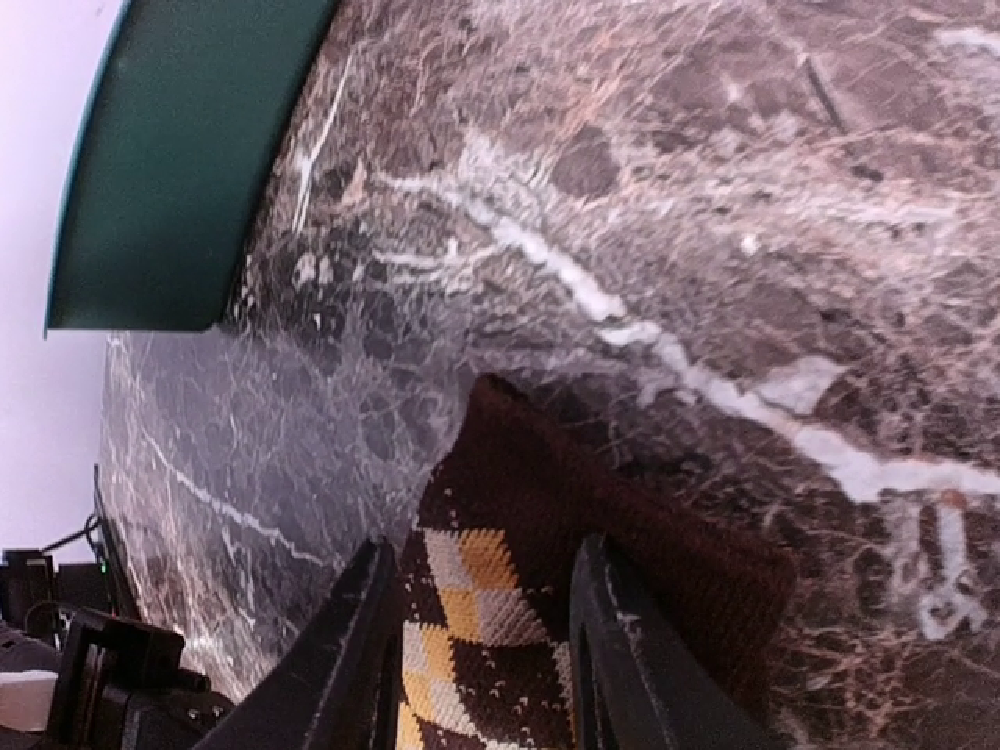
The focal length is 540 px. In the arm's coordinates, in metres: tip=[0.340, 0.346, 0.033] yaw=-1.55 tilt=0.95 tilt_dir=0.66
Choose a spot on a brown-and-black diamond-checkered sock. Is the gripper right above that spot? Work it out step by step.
Brown-and-black diamond-checkered sock: at (511, 503)
Spot straight below the gripper: (559, 547)
Offset right in the image ≈ -0.011 m
Offset up in the image ≈ 0.007 m
Image right, in the arm's axes = (cos(yaw), sin(yaw)) = (cos(-1.55), sin(-1.55)) = (0.021, -1.000)
Image up, in the arm's axes = (-sin(yaw), cos(yaw)) = (1.000, 0.021)
Move = offset right × image right + offset up × image up = -0.011 × (0.021, -1.000) + 0.007 × (1.000, 0.021) = (0.007, 0.011) m
Target = tip + move = (0.340, 0.346) + (0.007, 0.011) = (0.347, 0.357) m
Distance to move = √(0.007² + 0.011²) = 0.013 m
Lined up (within 0.02 m)? 0.013 < 0.02, so yes
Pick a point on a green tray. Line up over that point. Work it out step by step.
Green tray: at (203, 77)
Spot straight below the gripper: (559, 547)
Offset right in the image ≈ -0.123 m
Offset up in the image ≈ 0.150 m
Image right, in the arm's axes = (cos(yaw), sin(yaw)) = (cos(-1.55), sin(-1.55)) = (0.021, -1.000)
Image up, in the arm's axes = (-sin(yaw), cos(yaw)) = (1.000, 0.021)
Move = offset right × image right + offset up × image up = -0.123 × (0.021, -1.000) + 0.150 × (1.000, 0.021) = (0.147, 0.126) m
Target = tip + move = (0.340, 0.346) + (0.147, 0.126) = (0.487, 0.472) m
Distance to move = √(0.147² + 0.126²) = 0.194 m
Lined up already (within 0.02 m)? 0.194 ≥ 0.02, so no
